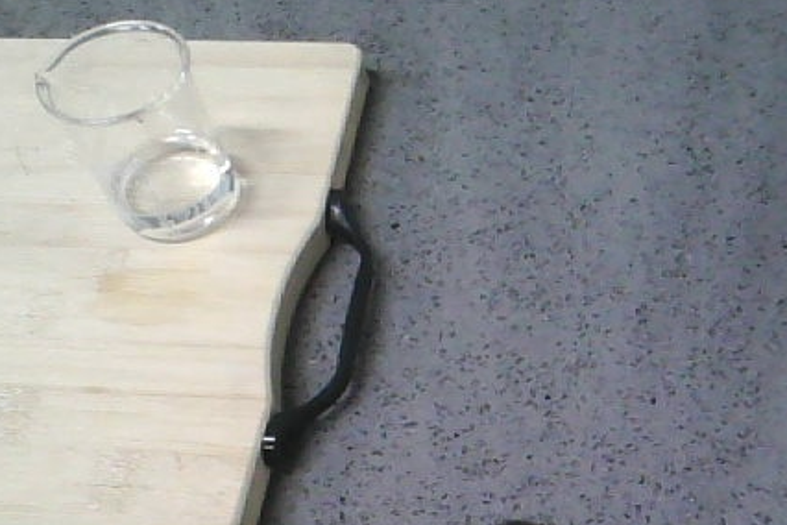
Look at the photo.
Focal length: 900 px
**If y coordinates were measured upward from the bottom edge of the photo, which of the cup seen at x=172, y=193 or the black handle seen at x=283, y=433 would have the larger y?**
The cup.

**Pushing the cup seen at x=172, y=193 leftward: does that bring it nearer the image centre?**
No.

